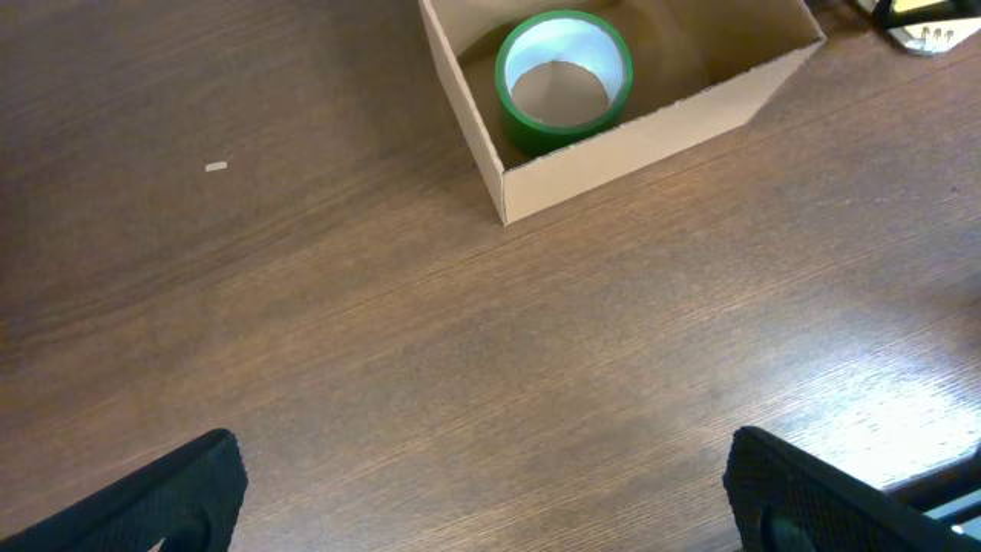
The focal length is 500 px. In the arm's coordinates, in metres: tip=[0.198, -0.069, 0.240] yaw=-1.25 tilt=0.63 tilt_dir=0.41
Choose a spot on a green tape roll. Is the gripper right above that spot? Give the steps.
Green tape roll: pixel (563, 36)
Spot straight below the gripper: (514, 389)
Error right in the picture ~ 0.034 m
Error up in the picture ~ 0.244 m
Picture right, in the arm's axes = (cos(yaw), sin(yaw)) = (cos(-1.25), sin(-1.25)) = (0.315, -0.949)
Picture up, in the arm's axes = (-sin(yaw), cos(yaw)) = (0.949, 0.315)
Move = error right * picture right + error up * picture up = 0.034 * (0.315, -0.949) + 0.244 * (0.949, 0.315) = (0.242, 0.045) m
Goal = tip + move = (0.198, -0.069) + (0.242, 0.045) = (0.440, -0.024) m
Distance to move = sqrt(0.242**2 + 0.045**2) = 0.246 m
Lined up (within 0.02 m)? 0.246 >= 0.02, so no
